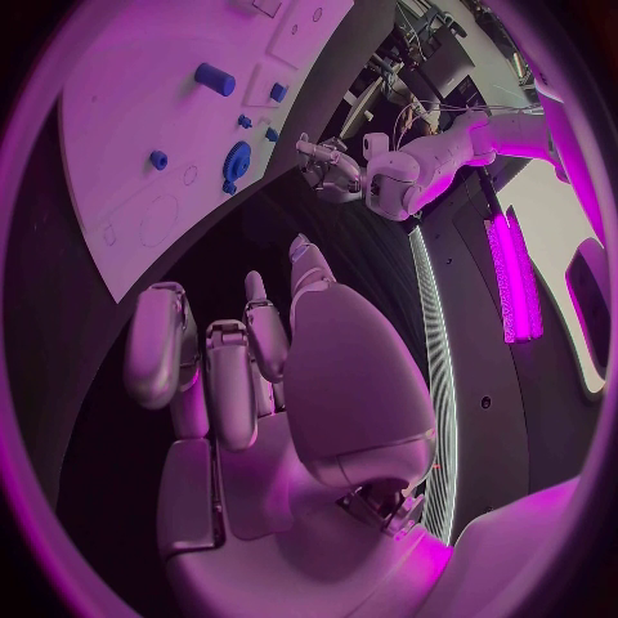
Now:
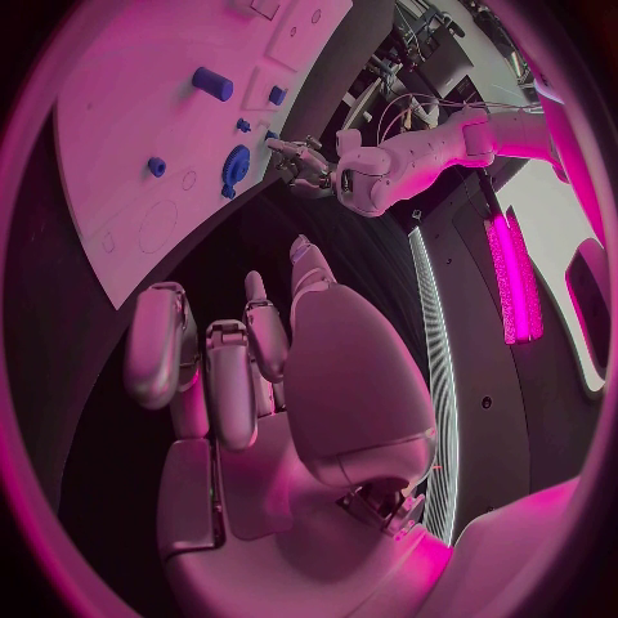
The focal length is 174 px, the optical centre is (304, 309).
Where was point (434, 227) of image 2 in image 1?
[435, 227]
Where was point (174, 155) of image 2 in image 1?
[176, 149]
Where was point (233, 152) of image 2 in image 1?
[234, 148]
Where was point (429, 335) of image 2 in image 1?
[429, 336]
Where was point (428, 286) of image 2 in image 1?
[428, 285]
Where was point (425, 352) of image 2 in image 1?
[425, 352]
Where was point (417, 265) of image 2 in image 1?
[417, 264]
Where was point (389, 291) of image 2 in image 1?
[389, 290]
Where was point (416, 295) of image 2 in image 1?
[416, 295]
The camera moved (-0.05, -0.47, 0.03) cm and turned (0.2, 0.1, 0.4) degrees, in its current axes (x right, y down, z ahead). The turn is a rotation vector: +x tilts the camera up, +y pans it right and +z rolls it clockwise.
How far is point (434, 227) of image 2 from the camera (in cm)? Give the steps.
Match in image 1: (435, 227)
Lens distortion: too large to triangulate
Estimated depth: about 208.6 cm
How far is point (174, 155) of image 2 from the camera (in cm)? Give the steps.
Match in image 1: (176, 149)
Lens distortion: too large to triangulate
Estimated depth: about 12.0 cm
